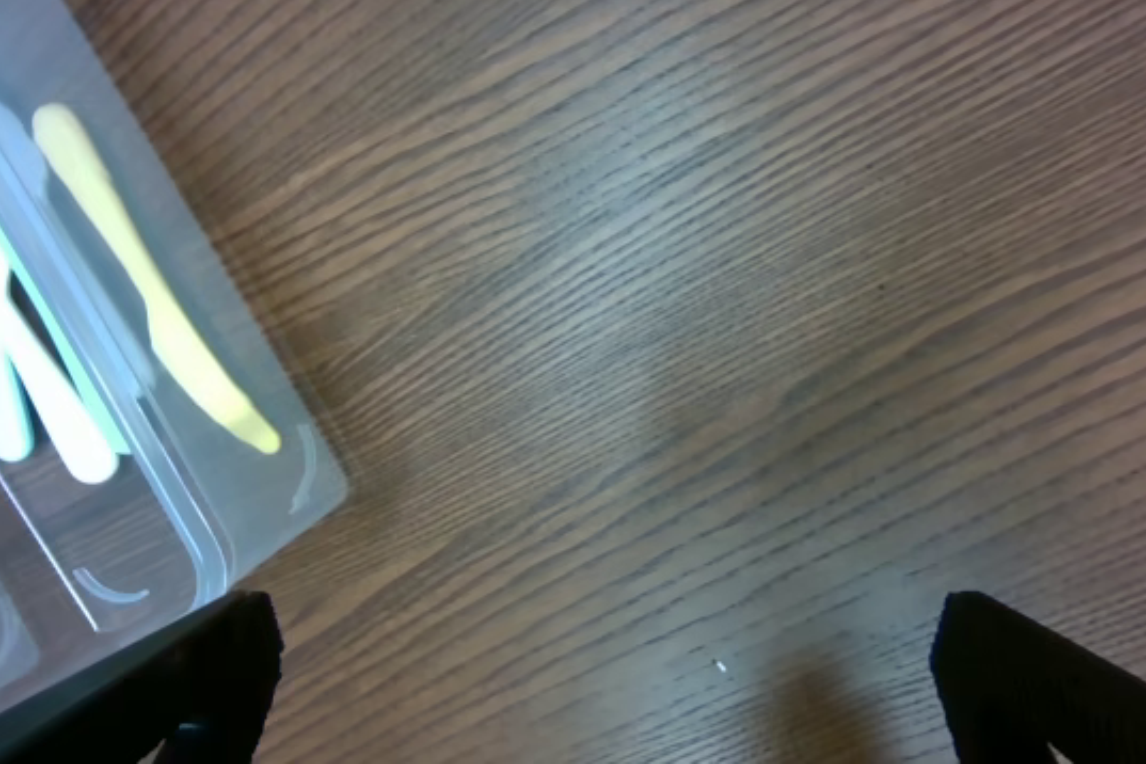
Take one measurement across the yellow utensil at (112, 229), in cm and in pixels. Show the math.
Physical size ~ 17.2 cm
Opposite edges: (37, 112), (249, 445)
Apparent size = sqrt((249 - 37)**2 + (445 - 112)**2) = 395 px
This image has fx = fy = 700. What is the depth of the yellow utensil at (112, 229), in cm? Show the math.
Depth = focal length * physical size / apparent size = 700 * 17.2 / 395 = 30.5 cm
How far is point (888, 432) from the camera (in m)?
0.254
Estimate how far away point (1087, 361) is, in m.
0.239
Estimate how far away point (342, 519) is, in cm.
30.1
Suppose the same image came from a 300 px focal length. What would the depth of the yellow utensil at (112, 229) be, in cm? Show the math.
Depth = focal length * physical size / apparent size = 300 * 17.2 / 395 = 13.1 cm
